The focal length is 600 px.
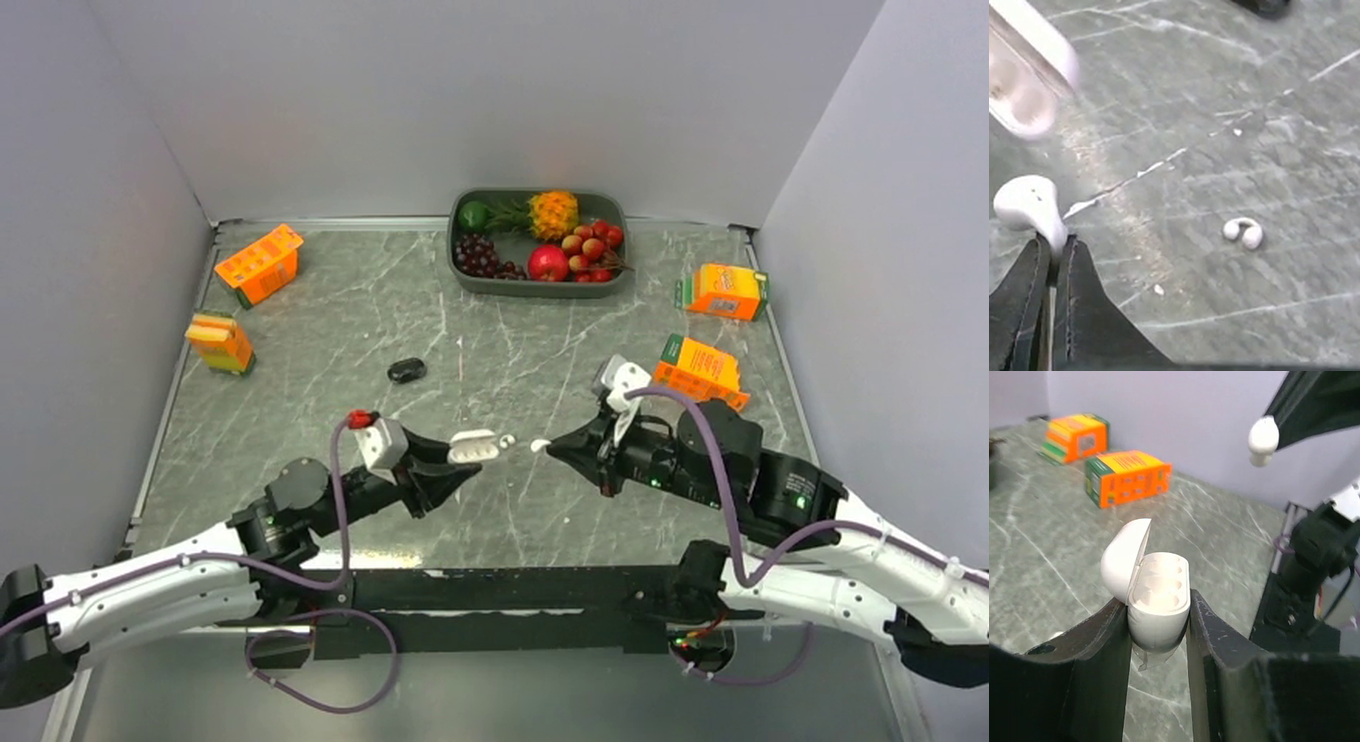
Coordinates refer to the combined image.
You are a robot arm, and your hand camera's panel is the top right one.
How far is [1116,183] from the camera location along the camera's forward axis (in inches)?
18.41

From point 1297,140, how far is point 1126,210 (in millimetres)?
146

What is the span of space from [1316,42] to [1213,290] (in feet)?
0.766

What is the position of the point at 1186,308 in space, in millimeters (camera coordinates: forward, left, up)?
(432, -7, -87)

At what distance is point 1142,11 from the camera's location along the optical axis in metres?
0.535

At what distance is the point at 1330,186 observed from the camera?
0.477 m

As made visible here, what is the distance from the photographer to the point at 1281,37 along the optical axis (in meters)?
0.530

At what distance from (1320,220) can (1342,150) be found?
0.061m

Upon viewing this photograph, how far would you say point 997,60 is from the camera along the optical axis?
8.37 inches

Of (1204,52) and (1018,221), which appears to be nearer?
(1018,221)

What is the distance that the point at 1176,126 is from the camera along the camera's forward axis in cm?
49.0

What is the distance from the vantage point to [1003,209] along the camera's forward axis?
14.3 cm

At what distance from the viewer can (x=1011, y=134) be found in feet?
0.706

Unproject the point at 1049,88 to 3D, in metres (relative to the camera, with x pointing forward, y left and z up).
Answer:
(0.216, 0.046, 0.036)

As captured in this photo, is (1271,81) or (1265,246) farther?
(1271,81)

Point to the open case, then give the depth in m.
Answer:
(991,46), 0.213 m

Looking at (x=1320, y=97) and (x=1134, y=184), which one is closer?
(x=1134, y=184)

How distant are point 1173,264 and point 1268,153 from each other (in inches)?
4.59
